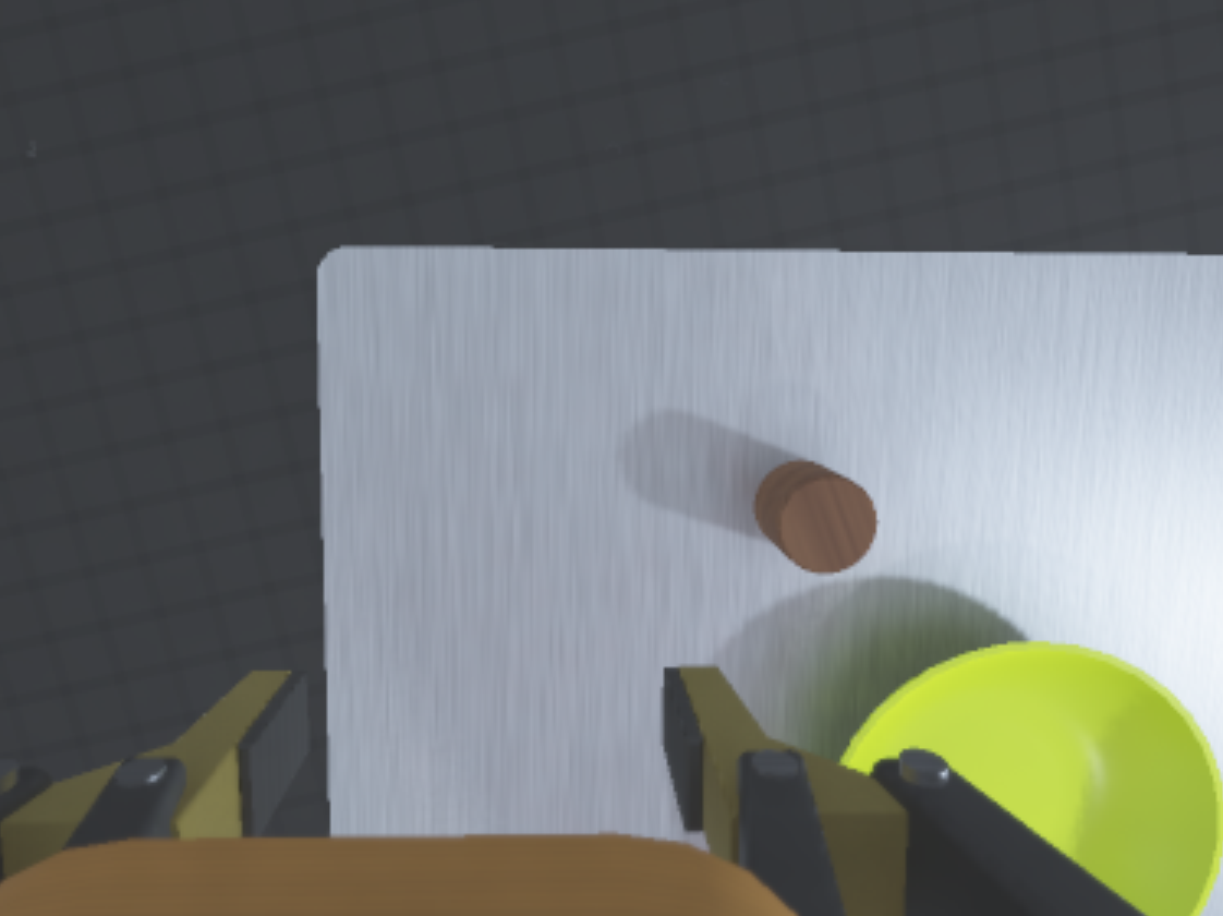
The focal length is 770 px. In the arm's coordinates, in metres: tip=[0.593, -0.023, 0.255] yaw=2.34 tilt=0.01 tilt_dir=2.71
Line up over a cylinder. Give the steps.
Cylinder: at (815, 515)
Going straight down, the gripper lands at: (524, 464)
Offset right in the picture ≈ 0.101 m
Offset up in the picture ≈ -0.013 m
Picture right, in the arm's axes = (cos(yaw), sin(yaw)) = (cos(2.34), sin(2.34)) = (-0.696, 0.718)
Picture up, in the arm's axes = (-sin(yaw), cos(yaw)) = (-0.718, -0.696)
Move = offset right * picture right + offset up * picture up = 0.101 * (-0.696, 0.718) + (-0.013) * (-0.718, -0.696) = (-0.061, 0.082) m
New position = tip + move = (0.593, -0.023) + (-0.061, 0.082) = (0.532, 0.059) m
Length of the move = sqrt((-0.061)^2 + 0.082^2) = 0.102 m
Already lined up (within 0.02 m)? 0.102 >= 0.02, so no
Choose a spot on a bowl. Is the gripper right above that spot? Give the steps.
Bowl: at (1064, 776)
Going straight down, the gripper lands at: (524, 464)
Offset right in the picture ≈ 0.213 m
Offset up in the picture ≈ -0.128 m
Picture right, in the arm's axes = (cos(yaw), sin(yaw)) = (cos(2.34), sin(2.34)) = (-0.696, 0.718)
Picture up, in the arm's axes = (-sin(yaw), cos(yaw)) = (-0.718, -0.696)
Move = offset right * picture right + offset up * picture up = 0.213 * (-0.696, 0.718) + (-0.128) * (-0.718, -0.696) = (-0.056, 0.242) m
New position = tip + move = (0.593, -0.023) + (-0.056, 0.242) = (0.537, 0.219) m
Length of the move = sqrt((-0.056)^2 + 0.242^2) = 0.248 m
Lined up (within 0.02 m)? 0.248 >= 0.02, so no
